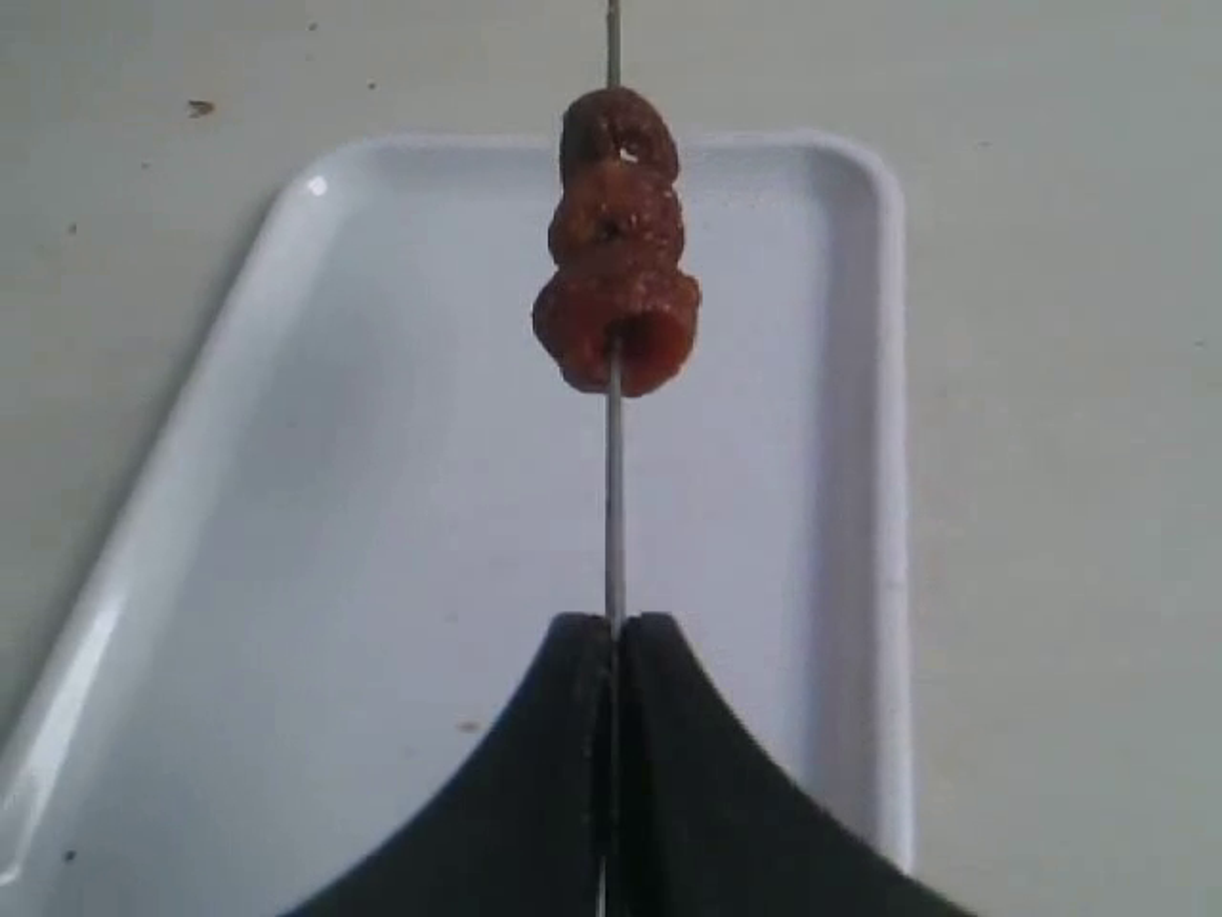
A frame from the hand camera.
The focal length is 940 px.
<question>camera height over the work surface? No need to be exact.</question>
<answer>The lens's height over the work surface is 20 cm.</answer>
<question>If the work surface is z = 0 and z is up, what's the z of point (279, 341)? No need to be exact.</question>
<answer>Point (279, 341) is 0 cm above the work surface.</answer>
